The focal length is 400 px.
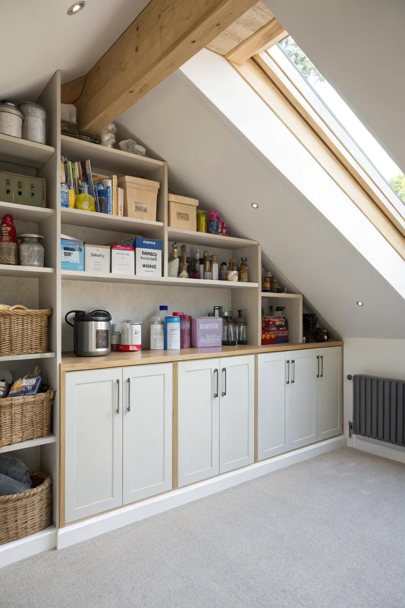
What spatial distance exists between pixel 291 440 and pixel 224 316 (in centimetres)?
118

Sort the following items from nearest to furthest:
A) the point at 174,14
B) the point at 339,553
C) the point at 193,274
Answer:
the point at 174,14 < the point at 339,553 < the point at 193,274

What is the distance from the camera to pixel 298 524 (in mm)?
2371

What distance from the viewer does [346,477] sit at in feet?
9.92

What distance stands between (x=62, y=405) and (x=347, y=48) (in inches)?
84.9

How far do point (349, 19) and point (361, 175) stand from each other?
123 cm

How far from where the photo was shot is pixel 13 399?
2.04 meters

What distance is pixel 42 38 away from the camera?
177cm

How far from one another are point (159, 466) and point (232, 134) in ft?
6.97

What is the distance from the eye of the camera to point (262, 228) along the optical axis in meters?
3.12

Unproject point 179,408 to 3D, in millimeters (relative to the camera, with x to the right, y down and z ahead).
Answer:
(-153, 693, 2619)

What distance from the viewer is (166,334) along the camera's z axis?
2.95 meters

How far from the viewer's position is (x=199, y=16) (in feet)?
5.30

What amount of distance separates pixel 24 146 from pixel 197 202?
4.04 ft

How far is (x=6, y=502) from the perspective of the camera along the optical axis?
1983 mm

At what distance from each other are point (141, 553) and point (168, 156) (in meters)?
2.49

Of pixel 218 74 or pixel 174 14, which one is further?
pixel 218 74

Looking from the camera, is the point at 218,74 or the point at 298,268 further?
the point at 298,268

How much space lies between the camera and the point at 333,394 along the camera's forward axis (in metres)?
3.71

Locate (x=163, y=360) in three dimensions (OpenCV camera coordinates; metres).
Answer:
(-0.25, 0.36, 2.52)

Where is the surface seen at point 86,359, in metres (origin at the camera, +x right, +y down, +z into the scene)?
(-0.69, 0.33, 2.37)

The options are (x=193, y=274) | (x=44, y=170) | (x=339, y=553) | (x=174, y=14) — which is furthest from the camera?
(x=193, y=274)

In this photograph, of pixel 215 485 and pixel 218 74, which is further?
pixel 215 485
